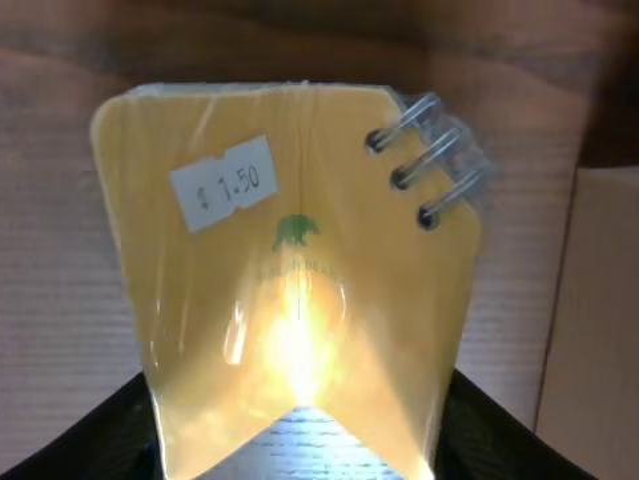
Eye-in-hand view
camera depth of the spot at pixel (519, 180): 4 inches
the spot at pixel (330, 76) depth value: 4 inches
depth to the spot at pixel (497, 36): 4 inches
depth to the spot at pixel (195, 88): 4 inches
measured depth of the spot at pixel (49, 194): 4 inches
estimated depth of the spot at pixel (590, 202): 4 inches
